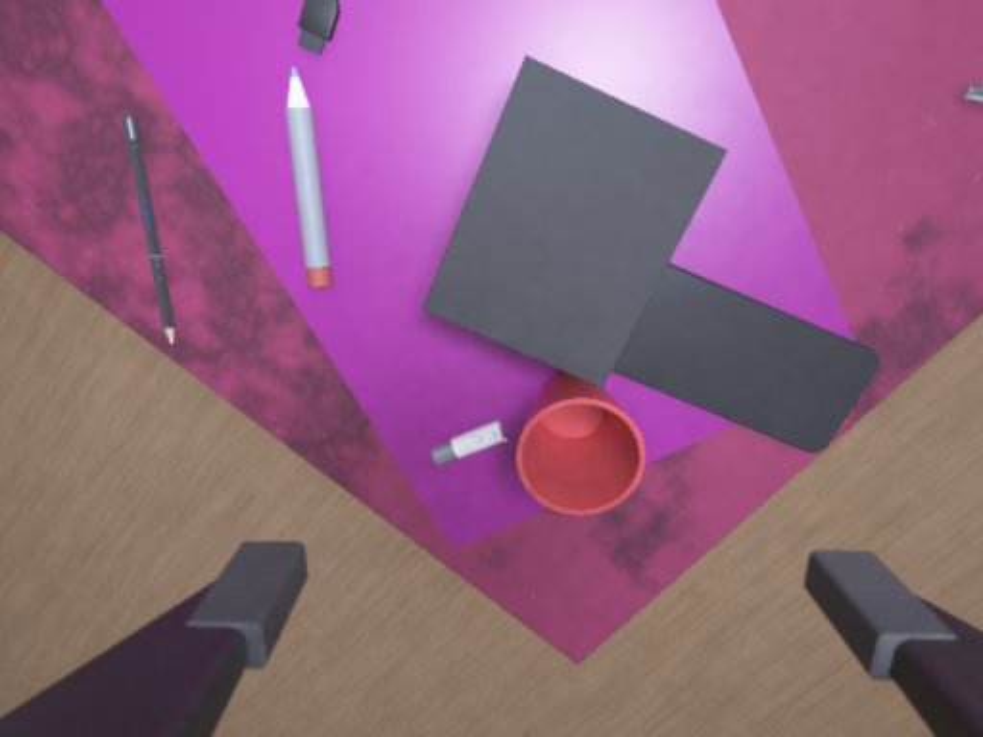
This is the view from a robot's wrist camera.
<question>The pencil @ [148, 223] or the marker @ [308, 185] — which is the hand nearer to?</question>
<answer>the marker</answer>
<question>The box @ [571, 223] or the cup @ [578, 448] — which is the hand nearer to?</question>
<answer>the box</answer>
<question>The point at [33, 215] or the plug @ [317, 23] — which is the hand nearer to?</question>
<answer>the plug @ [317, 23]</answer>
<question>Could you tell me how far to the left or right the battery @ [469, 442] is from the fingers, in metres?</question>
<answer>left: 0.029 m</answer>
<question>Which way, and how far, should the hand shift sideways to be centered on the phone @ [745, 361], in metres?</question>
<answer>right: 0.146 m</answer>
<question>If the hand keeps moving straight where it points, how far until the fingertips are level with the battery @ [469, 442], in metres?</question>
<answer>about 0.291 m</answer>
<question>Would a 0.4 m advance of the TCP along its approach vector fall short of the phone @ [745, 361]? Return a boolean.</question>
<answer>false</answer>
